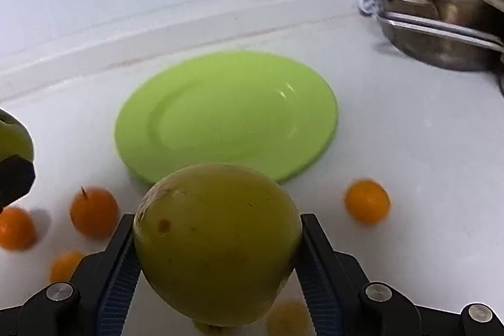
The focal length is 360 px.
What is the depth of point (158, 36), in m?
0.489
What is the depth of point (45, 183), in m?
0.335
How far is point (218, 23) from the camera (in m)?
0.498
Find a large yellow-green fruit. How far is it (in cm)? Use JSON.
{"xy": [217, 233], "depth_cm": 8.4}
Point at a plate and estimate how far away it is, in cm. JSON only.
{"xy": [257, 110], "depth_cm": 37.0}
